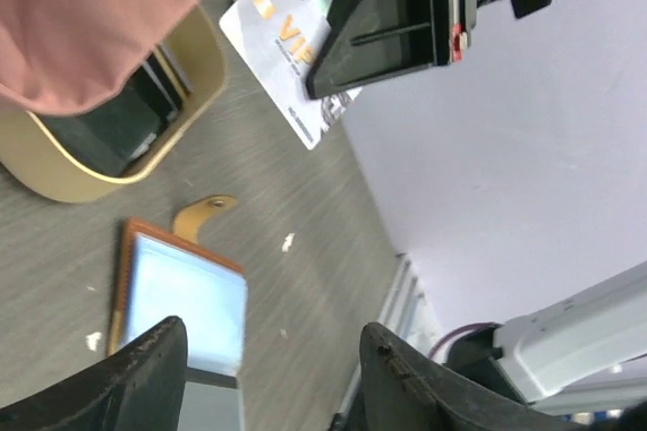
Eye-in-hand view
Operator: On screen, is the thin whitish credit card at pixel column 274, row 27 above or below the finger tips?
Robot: Above
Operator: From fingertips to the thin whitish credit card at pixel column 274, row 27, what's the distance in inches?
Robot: About 7.0 inches
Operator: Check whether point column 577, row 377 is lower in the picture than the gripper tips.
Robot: Yes
